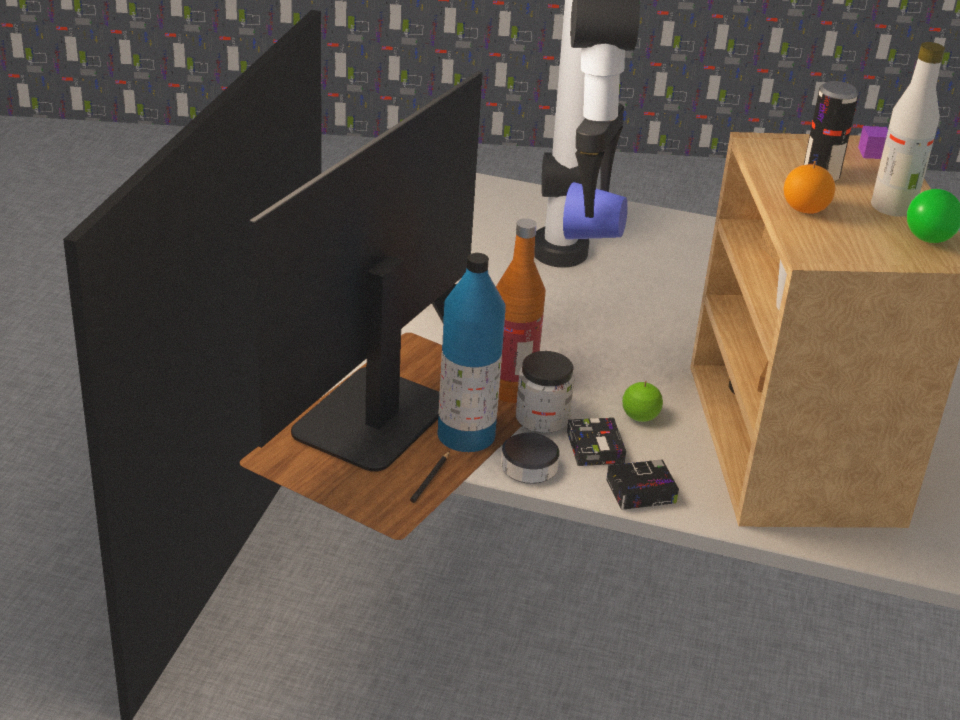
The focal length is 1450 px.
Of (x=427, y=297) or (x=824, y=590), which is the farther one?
(x=824, y=590)

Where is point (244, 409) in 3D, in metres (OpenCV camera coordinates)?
(-0.466, 0.098, 2.878)

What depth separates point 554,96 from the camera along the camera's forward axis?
4.562 m

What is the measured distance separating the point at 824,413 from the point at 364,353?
659mm

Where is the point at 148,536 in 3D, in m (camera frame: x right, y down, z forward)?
(-0.579, 0.308, 2.539)

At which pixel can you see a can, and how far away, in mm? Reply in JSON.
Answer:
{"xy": [530, 458], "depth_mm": 2114}

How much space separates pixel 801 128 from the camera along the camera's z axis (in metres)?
4.612

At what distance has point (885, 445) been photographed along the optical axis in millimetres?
2000

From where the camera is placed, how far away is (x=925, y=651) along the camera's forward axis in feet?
9.518

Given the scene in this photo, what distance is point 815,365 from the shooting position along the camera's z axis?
6.284 ft

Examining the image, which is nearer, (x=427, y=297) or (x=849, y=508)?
(x=849, y=508)

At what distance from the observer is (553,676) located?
2.788 metres

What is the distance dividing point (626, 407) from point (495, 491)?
268 millimetres

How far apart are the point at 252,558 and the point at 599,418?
1.074 metres

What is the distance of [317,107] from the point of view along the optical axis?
9.613ft

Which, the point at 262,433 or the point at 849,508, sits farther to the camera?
the point at 849,508

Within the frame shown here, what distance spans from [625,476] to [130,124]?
9.813 feet

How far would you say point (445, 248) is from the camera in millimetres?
2248
